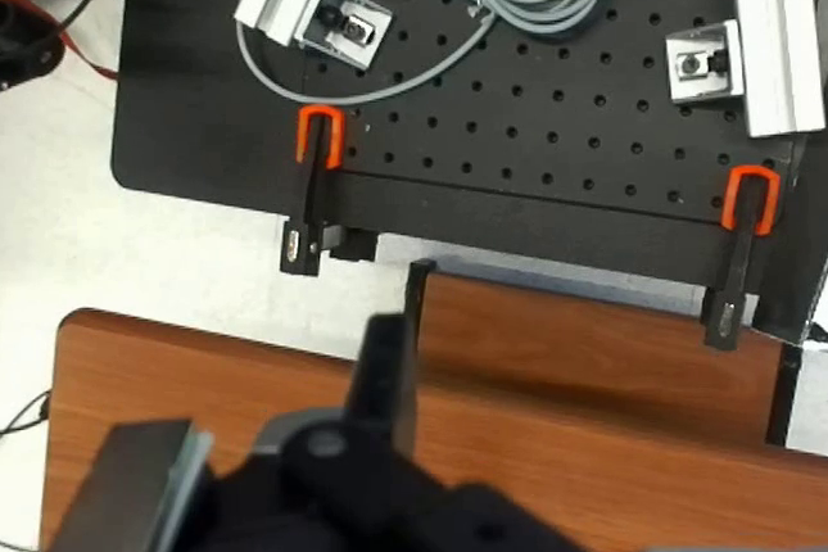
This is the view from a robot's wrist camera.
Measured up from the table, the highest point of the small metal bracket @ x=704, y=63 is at 0.6 inches.
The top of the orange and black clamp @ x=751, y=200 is 0.6 inches above the table.
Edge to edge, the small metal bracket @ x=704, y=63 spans 1.7 inches.
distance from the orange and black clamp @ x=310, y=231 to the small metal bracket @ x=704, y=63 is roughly 10.4 inches
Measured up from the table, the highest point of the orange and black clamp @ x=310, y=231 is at 1.6 inches.
